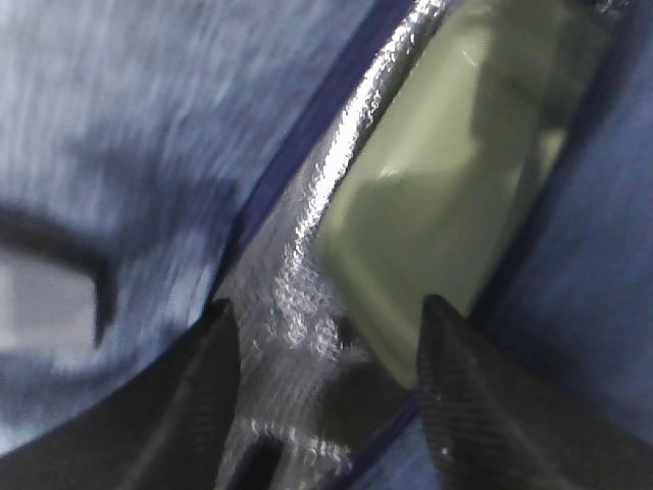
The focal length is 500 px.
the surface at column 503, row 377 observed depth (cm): 8.4
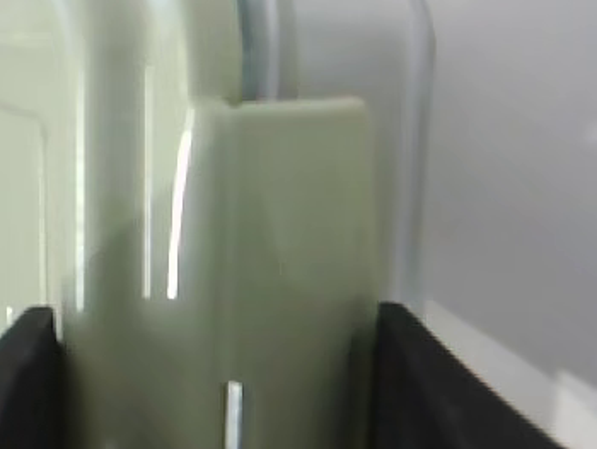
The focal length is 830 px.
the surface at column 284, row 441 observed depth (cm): 10.0
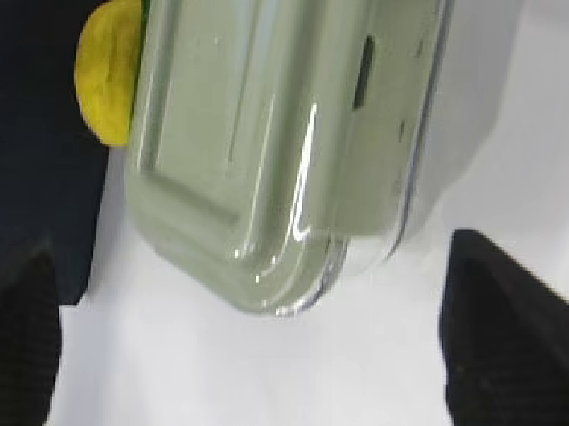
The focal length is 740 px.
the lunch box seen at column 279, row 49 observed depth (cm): 19.1
